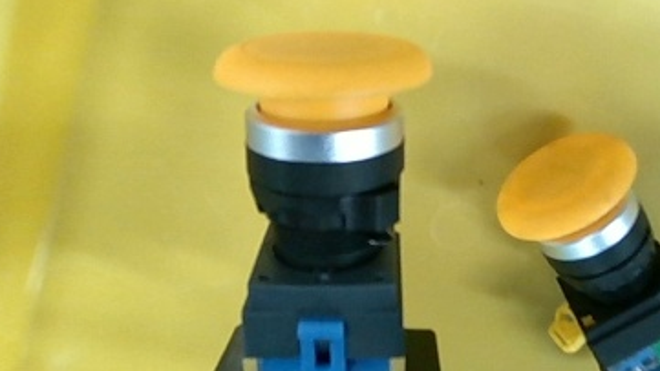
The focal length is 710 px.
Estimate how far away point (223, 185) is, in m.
0.202
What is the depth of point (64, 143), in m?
0.194
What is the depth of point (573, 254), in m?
0.181
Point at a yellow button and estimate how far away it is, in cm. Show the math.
Pixel: (569, 187)
Edge pixels: (503, 187), (631, 187)
Apparent size = 631 - 503 = 128 px
Real size ≈ 3.5 cm
Depth = focal length × real size / apparent size = 710 × 3.5 / 128 = 19.4 cm
